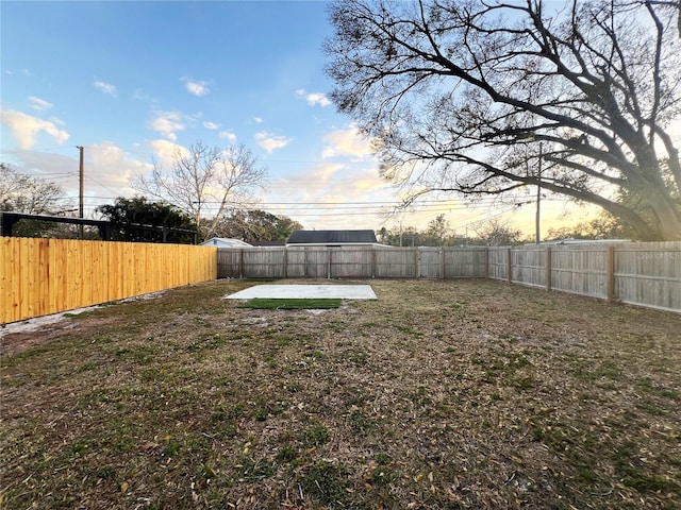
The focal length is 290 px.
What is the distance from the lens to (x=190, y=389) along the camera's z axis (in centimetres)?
254

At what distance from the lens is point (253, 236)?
2461 centimetres

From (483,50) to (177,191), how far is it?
1763 cm

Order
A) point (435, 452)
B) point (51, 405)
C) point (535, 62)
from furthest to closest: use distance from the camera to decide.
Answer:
point (535, 62) → point (51, 405) → point (435, 452)

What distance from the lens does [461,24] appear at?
25.1 feet

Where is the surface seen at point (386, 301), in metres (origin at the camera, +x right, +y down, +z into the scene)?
(1.14, 1.14, 7.16)

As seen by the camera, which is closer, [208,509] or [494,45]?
[208,509]

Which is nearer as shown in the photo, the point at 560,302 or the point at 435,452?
the point at 435,452

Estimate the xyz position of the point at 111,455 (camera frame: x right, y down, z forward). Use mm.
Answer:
(-1339, 1171, 1704)

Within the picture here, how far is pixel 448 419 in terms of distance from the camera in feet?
6.89

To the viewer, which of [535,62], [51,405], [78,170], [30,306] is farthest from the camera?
[78,170]

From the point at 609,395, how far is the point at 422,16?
342 inches

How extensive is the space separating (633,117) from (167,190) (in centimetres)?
2108

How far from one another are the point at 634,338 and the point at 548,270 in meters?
5.32

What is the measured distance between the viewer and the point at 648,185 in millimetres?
7012

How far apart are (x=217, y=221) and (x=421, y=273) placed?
546 inches

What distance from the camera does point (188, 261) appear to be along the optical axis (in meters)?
11.2

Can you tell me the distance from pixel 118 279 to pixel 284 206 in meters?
18.4

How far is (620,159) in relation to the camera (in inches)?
292

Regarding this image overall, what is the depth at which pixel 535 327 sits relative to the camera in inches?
183

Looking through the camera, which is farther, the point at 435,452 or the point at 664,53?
the point at 664,53

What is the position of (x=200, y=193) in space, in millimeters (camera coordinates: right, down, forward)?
(-8997, -3934, 18766)

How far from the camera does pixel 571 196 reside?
848 centimetres
